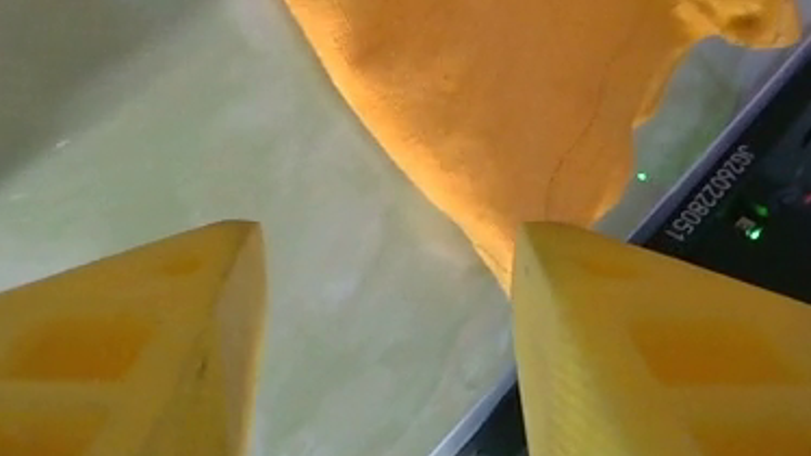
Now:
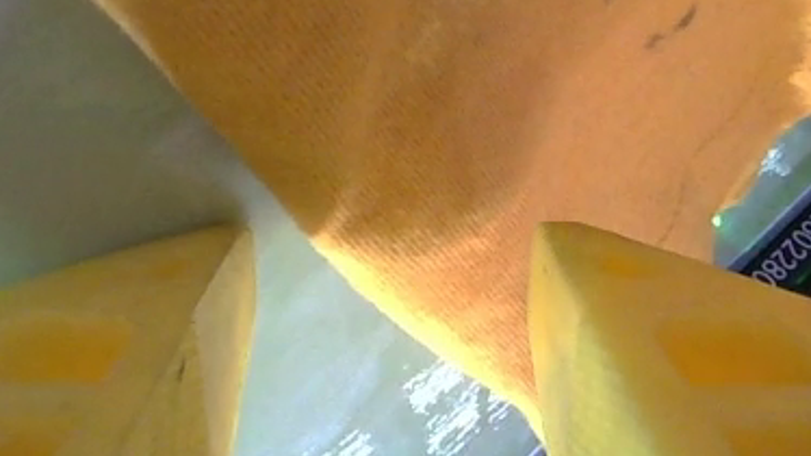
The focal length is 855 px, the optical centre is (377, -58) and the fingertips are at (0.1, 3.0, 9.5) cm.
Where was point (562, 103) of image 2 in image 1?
out of view
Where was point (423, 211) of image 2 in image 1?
[407, 54]
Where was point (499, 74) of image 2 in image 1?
out of view
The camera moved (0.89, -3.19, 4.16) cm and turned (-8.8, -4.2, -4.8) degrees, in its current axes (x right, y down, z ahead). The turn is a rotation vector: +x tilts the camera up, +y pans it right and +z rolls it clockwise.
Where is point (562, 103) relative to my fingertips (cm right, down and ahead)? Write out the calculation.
Match in image 1: out of view, so can't triangulate
Estimated depth ≈ 10.9 cm
Right of the camera = (x - centre x) · depth / focal length = (562 - 377) · 10.9 / 855 = 2.4 cm
Down from the camera = (y - centre y) · depth / focal length = (103 - (-58)) · 10.9 / 855 = 2.1 cm
Offset = (right, down, depth) - fingertips = (2.4, 2.1, 10.9) - (0.1, 3.0, 9.5) = (2.3, -0.9, 1.4) cm
Would the fingertips close on that exact spot? no
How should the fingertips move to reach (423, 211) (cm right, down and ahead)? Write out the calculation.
Match in image 1: (407, 54)
Lens distortion: small
With the camera's turn undone = (407, 54) rotated by (8.8, 4.2, 4.8) degrees = (466, -73)
Shift in y = -73 - 211 = -284 px
Pixels from centre = -73 - (-58) = -15 px
Depth = (focal length · move down - pixels from centre · move ahead) / shift = (855 · (-3.19) - (-15) · 4.16) / (-284) = (-2727.45 - (-62.4)) / (-284) = -2665.05 / (-284) = 9.4 cm
Right of the camera = (x - centre x) · depth / focal length = (423 - 377) · 9.4 / 855 = 0.5 cm
Down from the camera = (y - centre y) · depth / focal length = (211 - (-58)) · 9.4 / 855 = 3.0 cm
Offset = (right, down, depth) - fingertips = (0.5, 3.0, 9.4) - (0.1, 3.0, 9.5) = (0.4, 0.0, -0.1) cm
Would the fingertips close on that exact spot? yes
